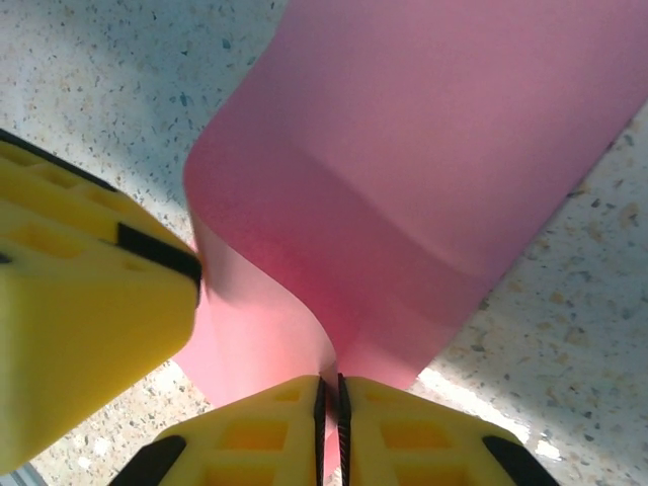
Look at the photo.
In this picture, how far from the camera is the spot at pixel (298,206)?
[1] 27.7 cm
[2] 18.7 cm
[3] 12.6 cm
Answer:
[3]
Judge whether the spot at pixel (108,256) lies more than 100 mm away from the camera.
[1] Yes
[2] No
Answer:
[2]
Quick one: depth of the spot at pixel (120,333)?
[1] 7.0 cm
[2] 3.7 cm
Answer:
[1]
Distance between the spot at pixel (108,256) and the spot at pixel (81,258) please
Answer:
0.6 cm
